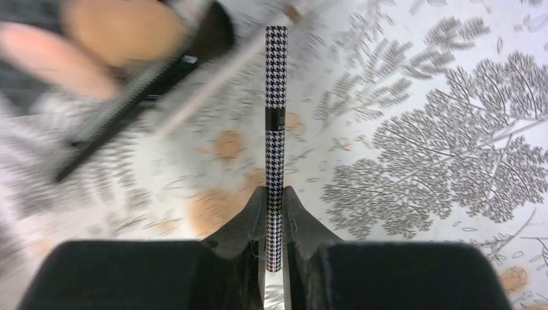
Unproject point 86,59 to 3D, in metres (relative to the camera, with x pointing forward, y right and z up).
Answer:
(0.143, -0.098, 0.051)

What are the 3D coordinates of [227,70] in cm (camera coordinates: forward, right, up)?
(17.5, -3.1, 5.5)

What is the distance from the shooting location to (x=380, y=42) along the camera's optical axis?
0.16m

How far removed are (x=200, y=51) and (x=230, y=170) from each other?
0.08 metres

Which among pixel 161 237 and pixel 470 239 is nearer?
pixel 470 239

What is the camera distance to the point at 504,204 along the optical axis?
182 millimetres

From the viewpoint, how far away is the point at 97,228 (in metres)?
0.22

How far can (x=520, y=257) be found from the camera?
0.19 meters

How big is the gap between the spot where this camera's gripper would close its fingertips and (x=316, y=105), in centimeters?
6.4

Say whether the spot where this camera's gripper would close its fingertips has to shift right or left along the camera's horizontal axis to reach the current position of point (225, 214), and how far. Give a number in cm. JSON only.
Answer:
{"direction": "left", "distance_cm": 3.6}

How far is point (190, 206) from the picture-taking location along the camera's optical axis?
0.20m

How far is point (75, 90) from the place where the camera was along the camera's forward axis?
159 mm

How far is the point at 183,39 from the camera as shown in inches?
6.39

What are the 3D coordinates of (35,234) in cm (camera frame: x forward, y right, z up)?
(22.6, -19.7, -6.2)

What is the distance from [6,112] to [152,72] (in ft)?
0.40

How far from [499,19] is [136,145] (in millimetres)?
237

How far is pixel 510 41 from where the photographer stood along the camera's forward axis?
15.6 centimetres

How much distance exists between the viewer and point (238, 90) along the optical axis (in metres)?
0.18

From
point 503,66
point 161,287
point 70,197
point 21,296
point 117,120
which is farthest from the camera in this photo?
point 21,296

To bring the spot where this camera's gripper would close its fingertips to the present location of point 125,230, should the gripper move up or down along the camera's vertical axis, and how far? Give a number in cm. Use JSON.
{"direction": "down", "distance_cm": 3.8}

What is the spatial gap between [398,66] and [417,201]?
9.0cm

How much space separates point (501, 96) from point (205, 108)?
7.15 inches

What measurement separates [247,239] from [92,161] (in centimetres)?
17.8

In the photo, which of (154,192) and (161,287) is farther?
(154,192)

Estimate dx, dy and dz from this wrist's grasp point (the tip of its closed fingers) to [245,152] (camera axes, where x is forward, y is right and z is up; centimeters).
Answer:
(4.0, -2.0, 2.2)

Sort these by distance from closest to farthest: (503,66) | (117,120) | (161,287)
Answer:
(161,287), (503,66), (117,120)

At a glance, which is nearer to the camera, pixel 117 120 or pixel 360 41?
pixel 360 41
